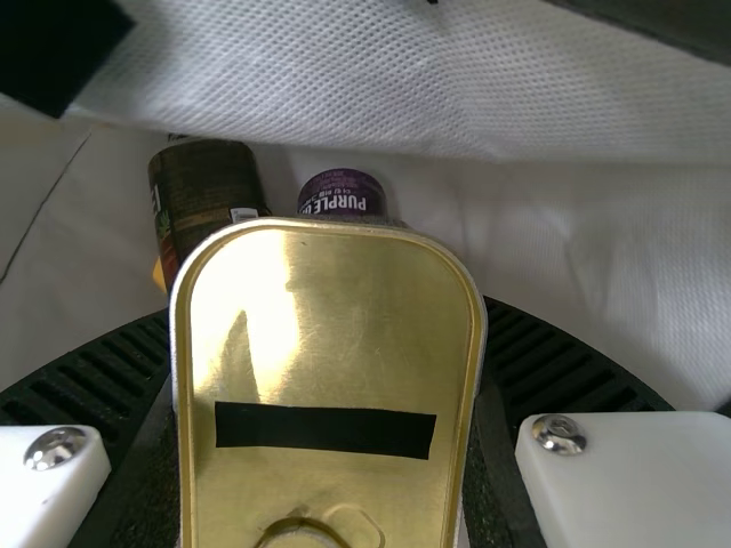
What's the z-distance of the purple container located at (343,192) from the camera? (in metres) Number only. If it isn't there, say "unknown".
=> 0.253
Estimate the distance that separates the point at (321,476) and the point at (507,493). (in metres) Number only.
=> 0.038
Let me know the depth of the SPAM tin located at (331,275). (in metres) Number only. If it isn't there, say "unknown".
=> 0.080
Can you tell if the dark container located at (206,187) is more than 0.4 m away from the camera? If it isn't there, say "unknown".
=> No.
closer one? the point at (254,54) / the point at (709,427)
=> point at (709,427)
